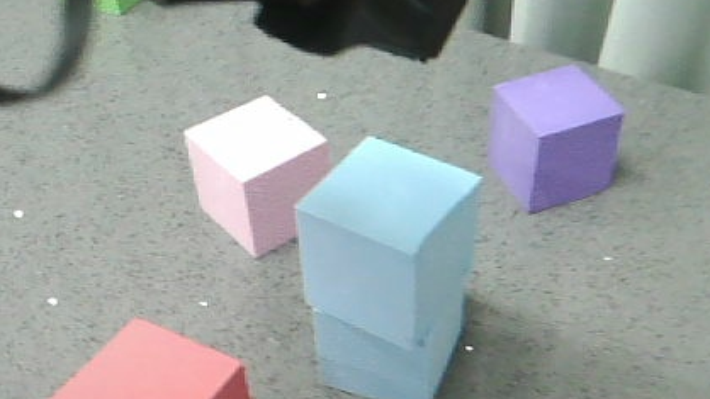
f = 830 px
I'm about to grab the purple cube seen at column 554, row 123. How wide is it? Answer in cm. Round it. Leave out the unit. 9
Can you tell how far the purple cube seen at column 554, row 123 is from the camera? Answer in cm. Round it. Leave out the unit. 50
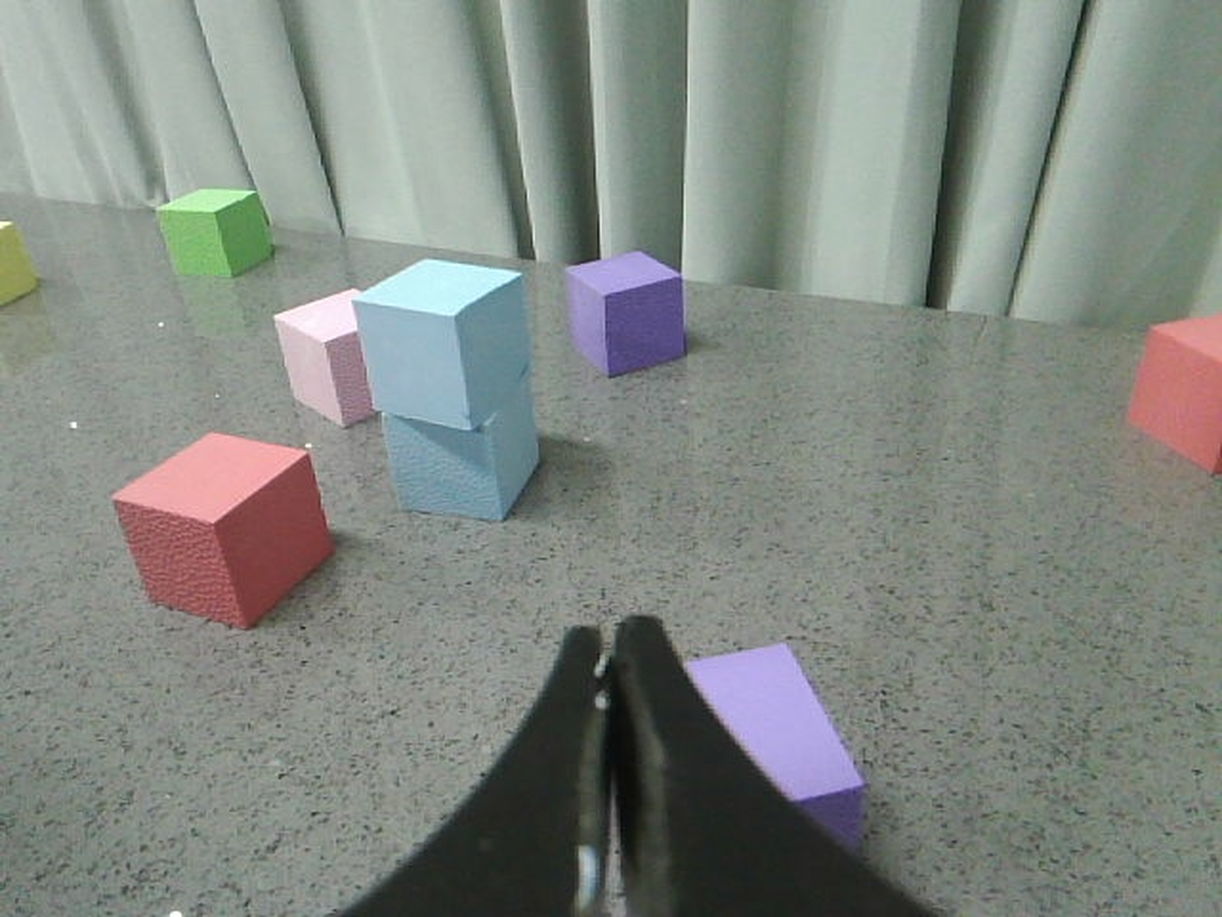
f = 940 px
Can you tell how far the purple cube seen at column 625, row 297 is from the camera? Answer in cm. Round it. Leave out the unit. 61
